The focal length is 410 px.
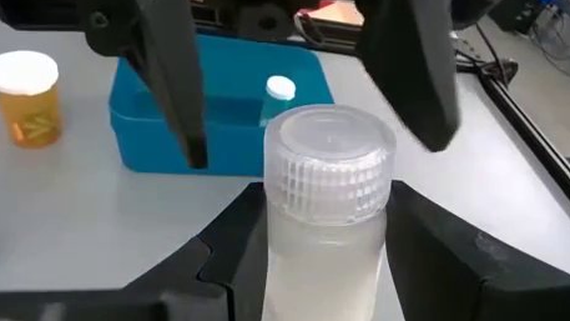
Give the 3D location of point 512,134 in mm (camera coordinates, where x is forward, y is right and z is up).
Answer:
(513, 292, 34)

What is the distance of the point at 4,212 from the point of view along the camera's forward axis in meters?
0.287

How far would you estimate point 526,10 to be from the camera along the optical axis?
2800 mm

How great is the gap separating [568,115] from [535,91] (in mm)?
219

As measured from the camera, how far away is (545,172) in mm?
473

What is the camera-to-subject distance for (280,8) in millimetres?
149

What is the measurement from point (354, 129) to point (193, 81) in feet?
0.123

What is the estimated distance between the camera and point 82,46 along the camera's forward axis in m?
0.425

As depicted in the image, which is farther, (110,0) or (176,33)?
(110,0)

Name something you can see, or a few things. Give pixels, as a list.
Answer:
- ribbed clear cap [329, 172]

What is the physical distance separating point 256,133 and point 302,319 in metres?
0.223

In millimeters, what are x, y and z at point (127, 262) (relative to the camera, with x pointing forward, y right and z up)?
(286, -107, -70)

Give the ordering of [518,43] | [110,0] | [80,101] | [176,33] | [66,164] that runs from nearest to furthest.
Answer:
[176,33], [110,0], [66,164], [80,101], [518,43]

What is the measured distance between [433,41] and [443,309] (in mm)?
63

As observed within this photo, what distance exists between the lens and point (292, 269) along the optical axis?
98mm

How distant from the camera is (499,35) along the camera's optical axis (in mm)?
2823

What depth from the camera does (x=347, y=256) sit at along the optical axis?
9.4cm

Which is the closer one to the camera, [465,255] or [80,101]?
[465,255]
